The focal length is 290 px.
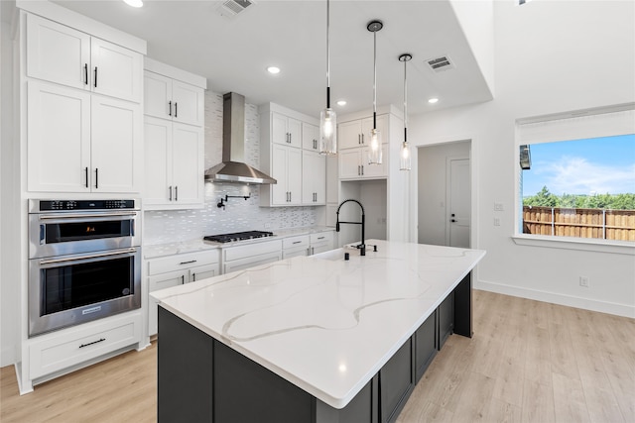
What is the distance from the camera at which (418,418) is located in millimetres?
1776

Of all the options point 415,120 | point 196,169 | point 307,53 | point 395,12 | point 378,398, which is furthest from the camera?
point 415,120

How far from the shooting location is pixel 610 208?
3467 millimetres

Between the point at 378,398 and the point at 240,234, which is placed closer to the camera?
the point at 378,398

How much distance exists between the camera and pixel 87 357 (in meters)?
2.21

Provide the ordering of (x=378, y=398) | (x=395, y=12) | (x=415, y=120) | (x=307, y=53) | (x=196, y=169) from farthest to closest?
(x=415, y=120) > (x=196, y=169) > (x=307, y=53) > (x=395, y=12) > (x=378, y=398)

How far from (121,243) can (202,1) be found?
1.97 meters

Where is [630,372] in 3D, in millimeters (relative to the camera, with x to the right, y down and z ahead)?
(2380, 1229, 2178)

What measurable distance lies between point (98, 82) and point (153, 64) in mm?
738

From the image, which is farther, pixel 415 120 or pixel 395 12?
pixel 415 120

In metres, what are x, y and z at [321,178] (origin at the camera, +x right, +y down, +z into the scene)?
(0.08, -0.58, 5.05)

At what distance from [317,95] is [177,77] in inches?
66.9

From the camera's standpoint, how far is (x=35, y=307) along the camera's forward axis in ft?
6.50

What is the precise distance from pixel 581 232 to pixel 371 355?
4.24m

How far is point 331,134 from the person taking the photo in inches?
75.1

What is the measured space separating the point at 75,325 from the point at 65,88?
1.77m

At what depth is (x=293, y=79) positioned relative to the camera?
11.0 ft

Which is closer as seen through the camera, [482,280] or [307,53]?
[307,53]

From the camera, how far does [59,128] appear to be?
210cm

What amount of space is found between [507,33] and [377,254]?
12.2ft

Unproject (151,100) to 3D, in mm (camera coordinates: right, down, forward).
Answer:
(-1658, -1108, 2857)

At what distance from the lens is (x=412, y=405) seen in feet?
6.19

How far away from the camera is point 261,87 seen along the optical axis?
3.59m
